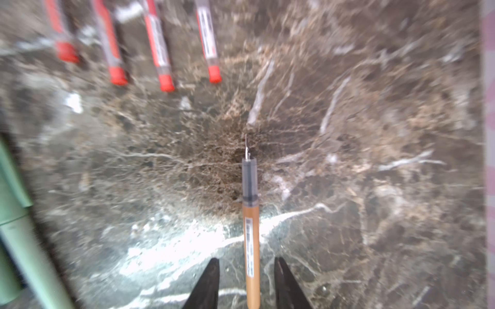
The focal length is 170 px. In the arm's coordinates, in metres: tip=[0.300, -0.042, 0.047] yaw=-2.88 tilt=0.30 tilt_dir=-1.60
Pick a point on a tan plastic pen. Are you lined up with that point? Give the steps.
Tan plastic pen: pixel (250, 173)
Spot straight below the gripper: (240, 223)
Error right in the picture ≈ 0.007 m
Error up in the picture ≈ 0.033 m
Picture right, in the arm's axes = (cos(yaw), sin(yaw)) = (cos(-2.88), sin(-2.88)) = (-0.966, -0.259)
Picture up, in the arm's axes = (-sin(yaw), cos(yaw)) = (0.259, -0.966)
Move = error right × picture right + error up × picture up = 0.007 × (-0.966, -0.259) + 0.033 × (0.259, -0.966) = (0.002, -0.034) m
Goal = tip + move = (0.300, -0.042) + (0.002, -0.034) = (0.302, -0.076) m
Length of the move = √(0.002² + (-0.034)²) = 0.034 m
Lined up (within 0.02 m)? 0.034 ≥ 0.02, so no
